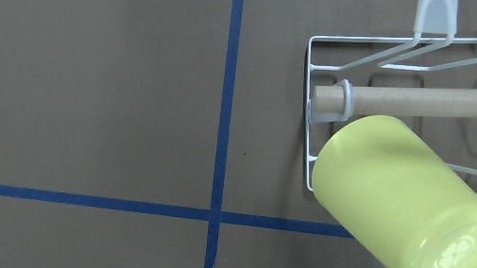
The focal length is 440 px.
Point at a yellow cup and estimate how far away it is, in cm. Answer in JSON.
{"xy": [379, 180], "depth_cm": 23.3}
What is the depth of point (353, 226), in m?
0.24
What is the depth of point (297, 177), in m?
0.38
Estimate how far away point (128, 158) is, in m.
0.40
